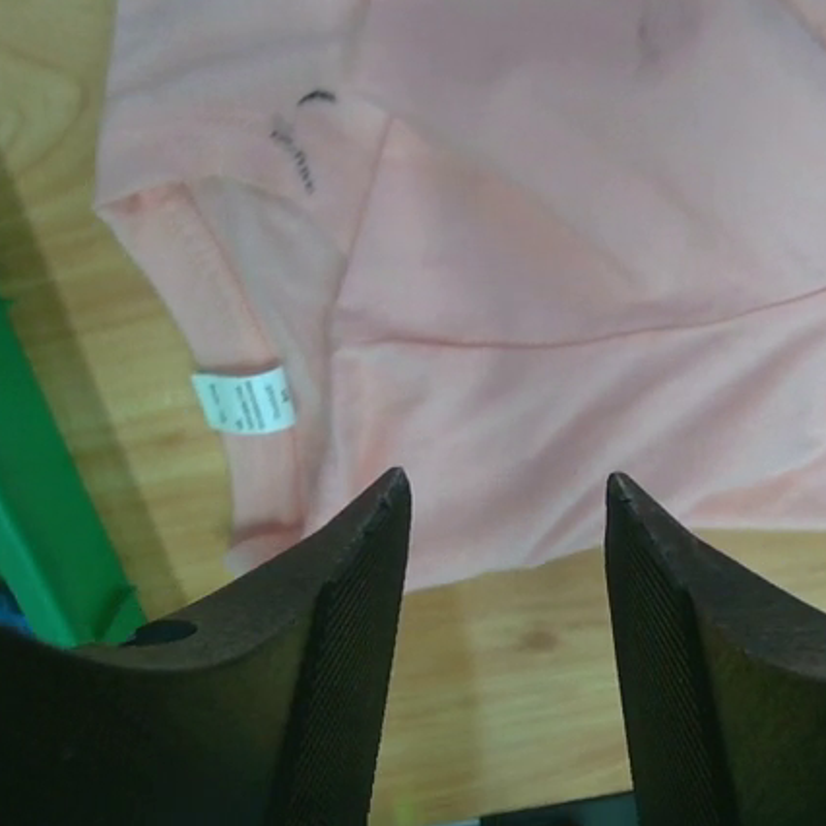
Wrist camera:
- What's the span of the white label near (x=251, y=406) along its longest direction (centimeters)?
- 3.3 cm, roughly.
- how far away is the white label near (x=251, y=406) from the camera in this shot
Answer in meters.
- Close to 0.282 m.
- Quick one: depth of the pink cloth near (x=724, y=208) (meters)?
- 0.262 m from the camera.
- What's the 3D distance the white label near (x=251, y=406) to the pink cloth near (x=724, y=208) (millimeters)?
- The distance is about 186 mm.
